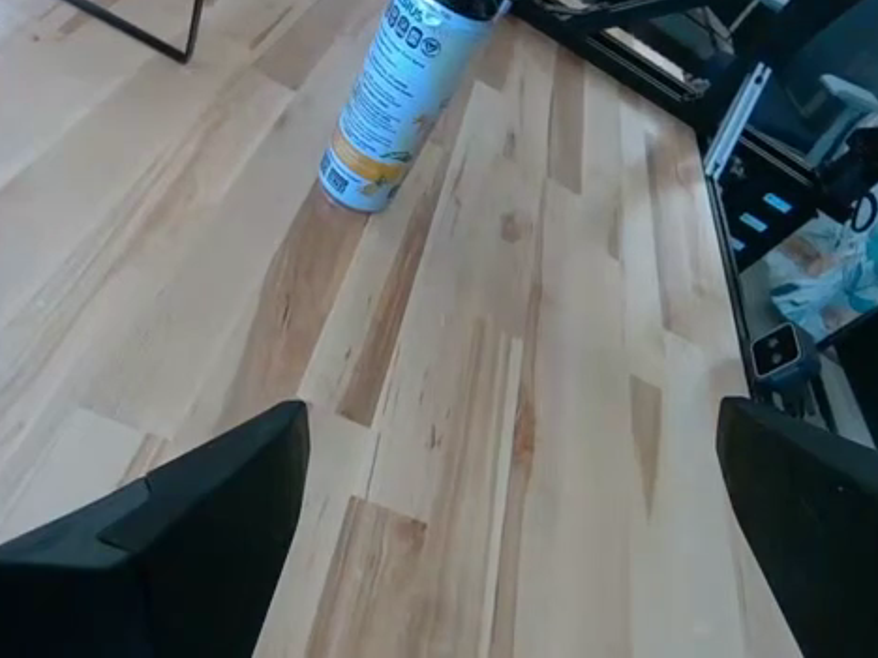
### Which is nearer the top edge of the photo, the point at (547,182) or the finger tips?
The point at (547,182) is closer to the top edge than the finger tips.

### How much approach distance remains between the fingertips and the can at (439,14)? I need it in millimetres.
I'd say 255 mm.

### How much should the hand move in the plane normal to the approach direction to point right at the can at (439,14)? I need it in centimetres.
Go 2.0 cm left and 10.1 cm up.

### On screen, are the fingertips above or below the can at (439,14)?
The fingertips appear below the can at (439,14) in the image.

